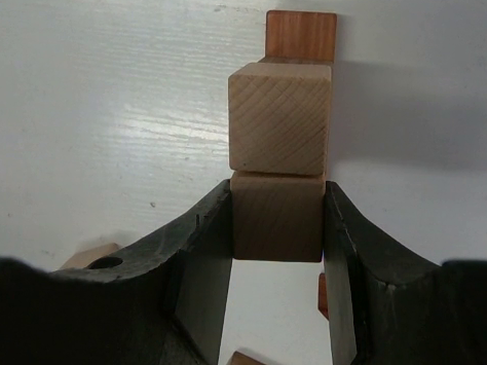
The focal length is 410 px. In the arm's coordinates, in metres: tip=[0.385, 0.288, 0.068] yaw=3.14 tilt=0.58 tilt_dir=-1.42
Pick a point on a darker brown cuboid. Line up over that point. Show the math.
Darker brown cuboid: at (277, 218)
Spot straight below the gripper: (279, 190)
Gap right in the picture ≈ 0.003 m
Gap up in the picture ≈ 0.000 m
Picture right, in the arm's axes = (cos(yaw), sin(yaw)) = (cos(3.14), sin(3.14)) = (-1.000, 0.002)
Picture up, in the arm's axes = (-sin(yaw), cos(yaw)) = (-0.002, -1.000)
Move = gap right × picture right + gap up × picture up = 0.003 × (-1.000, 0.002) + 0.000 × (-0.002, -1.000) = (-0.003, 0.000) m
New position = tip + move = (0.385, 0.288) + (-0.003, 0.000) = (0.382, 0.288) m
Distance to move = √((-0.003)² + 0.000²) = 0.003 m
Lined up to begin with (within 0.02 m)? 0.003 < 0.02, so yes
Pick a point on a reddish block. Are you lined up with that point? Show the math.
Reddish block: at (301, 35)
Spot straight below the gripper: (279, 190)
Gap right in the picture ≈ 0.005 m
Gap up in the picture ≈ 0.054 m
Picture right, in the arm's axes = (cos(yaw), sin(yaw)) = (cos(3.14), sin(3.14)) = (-1.000, 0.002)
Picture up, in the arm's axes = (-sin(yaw), cos(yaw)) = (-0.002, -1.000)
Move = gap right × picture right + gap up × picture up = 0.005 × (-1.000, 0.002) + 0.054 × (-0.002, -1.000) = (-0.005, -0.054) m
New position = tip + move = (0.385, 0.288) + (-0.005, -0.054) = (0.380, 0.234) m
Distance to move = √((-0.005)² + (-0.054)²) = 0.054 m
Lined up (within 0.02 m)? 0.054 ≥ 0.02, so no
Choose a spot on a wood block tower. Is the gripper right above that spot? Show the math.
Wood block tower: at (277, 116)
Spot straight below the gripper: (279, 190)
Gap right in the picture ≈ 0.003 m
Gap up in the picture ≈ 0.033 m
Picture right, in the arm's axes = (cos(yaw), sin(yaw)) = (cos(3.14), sin(3.14)) = (-1.000, 0.002)
Picture up, in the arm's axes = (-sin(yaw), cos(yaw)) = (-0.002, -1.000)
Move = gap right × picture right + gap up × picture up = 0.003 × (-1.000, 0.002) + 0.033 × (-0.002, -1.000) = (-0.003, -0.033) m
New position = tip + move = (0.385, 0.288) + (-0.003, -0.033) = (0.382, 0.255) m
Distance to move = √((-0.003)² + (-0.033)²) = 0.033 m
Lined up (within 0.02 m)? 0.033 ≥ 0.02, so no
